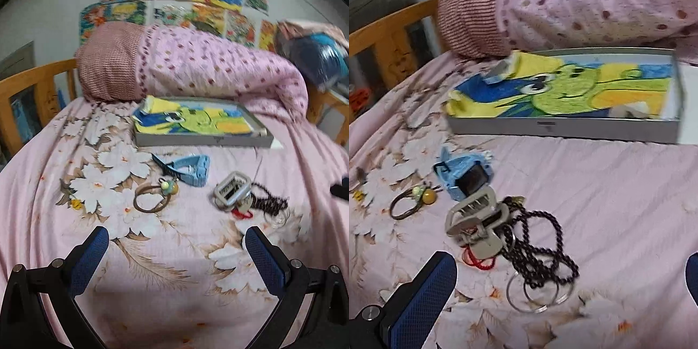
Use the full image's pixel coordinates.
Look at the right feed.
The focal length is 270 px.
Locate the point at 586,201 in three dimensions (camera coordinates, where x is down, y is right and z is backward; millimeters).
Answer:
(26, 60, -259)

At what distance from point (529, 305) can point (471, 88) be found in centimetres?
38.8

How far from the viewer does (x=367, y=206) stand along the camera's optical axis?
0.352 meters

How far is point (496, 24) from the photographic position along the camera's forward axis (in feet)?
1.784

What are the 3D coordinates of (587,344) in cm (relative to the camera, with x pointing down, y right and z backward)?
(11.7, 3.9, -15.7)

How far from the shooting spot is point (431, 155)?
40.5 cm

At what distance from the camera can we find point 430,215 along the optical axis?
0.990 ft

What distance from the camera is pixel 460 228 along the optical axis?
0.239 m

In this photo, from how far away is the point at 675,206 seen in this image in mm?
220

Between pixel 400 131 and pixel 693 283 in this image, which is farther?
pixel 400 131

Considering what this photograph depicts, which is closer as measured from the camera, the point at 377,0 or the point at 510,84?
the point at 510,84

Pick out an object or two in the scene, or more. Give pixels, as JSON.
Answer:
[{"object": "bead necklace", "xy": [538, 249]}]

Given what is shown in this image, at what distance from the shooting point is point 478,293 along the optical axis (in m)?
0.219

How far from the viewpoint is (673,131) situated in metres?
0.272

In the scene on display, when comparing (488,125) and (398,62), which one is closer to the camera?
(488,125)

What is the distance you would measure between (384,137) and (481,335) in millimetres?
407

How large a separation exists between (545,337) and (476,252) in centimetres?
10.5

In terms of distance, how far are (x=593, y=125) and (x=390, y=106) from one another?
457mm
